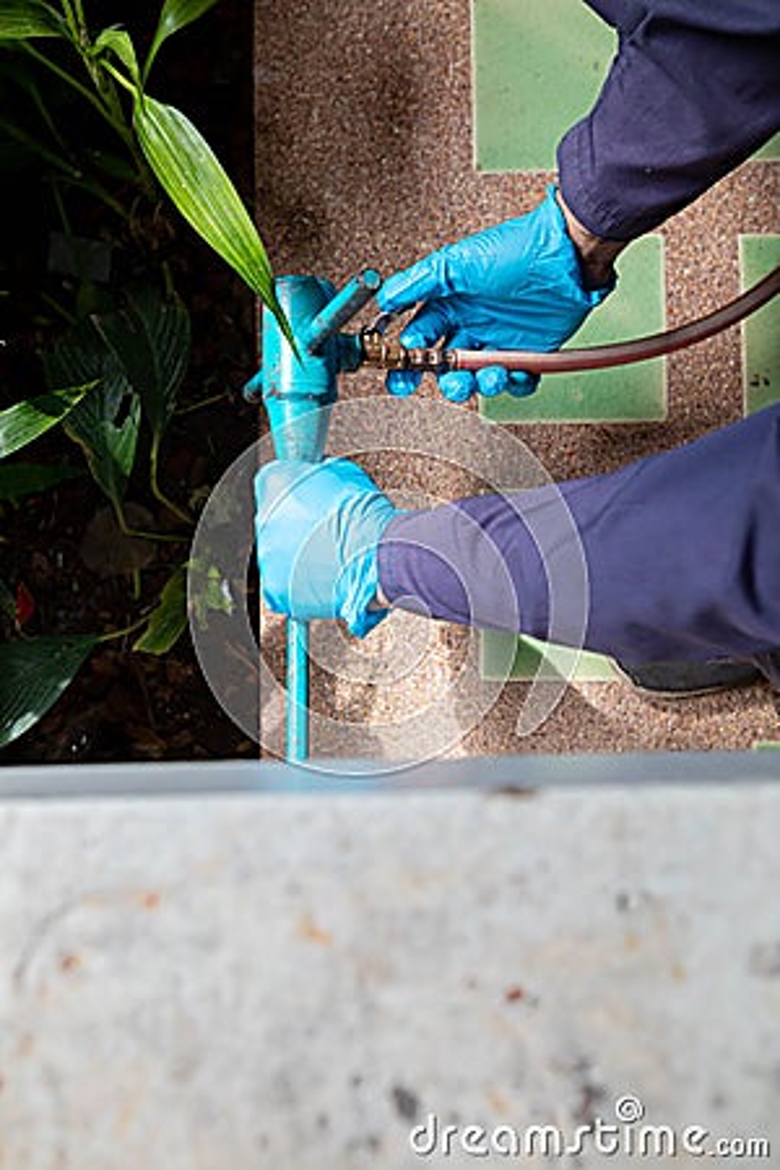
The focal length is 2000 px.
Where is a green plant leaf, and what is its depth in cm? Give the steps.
Pixel: (204, 196)
Edge pixels: (139, 97), (292, 341)
Size in the image = sqrt((292 - 139)^2 + (341 - 97)^2) = 288 px
Real size ≈ 21.5 cm
Depth = focal length * real size / size in the image = 2000 * 21.5 / 288 = 149.3 cm
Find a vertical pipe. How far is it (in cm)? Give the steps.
Pixel: (297, 690)
Edge pixels: (297, 622), (297, 763)
Size in the image = 763 - 622 = 141 px
Real size ≈ 11.6 cm
Depth = focal length * real size / size in the image = 2000 * 11.6 / 141 = 164.5 cm
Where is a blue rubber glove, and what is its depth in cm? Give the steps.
Pixel: (495, 300)
Edge pixels: (388, 375), (575, 250)
Size in the image = sqrt((575 - 388)^2 + (375 - 250)^2) = 225 px
Real size ≈ 17.8 cm
Depth = focal length * real size / size in the image = 2000 * 17.8 / 225 = 158.2 cm
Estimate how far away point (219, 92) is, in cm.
183.8
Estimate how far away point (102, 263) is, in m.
1.84
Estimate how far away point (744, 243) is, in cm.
178.1
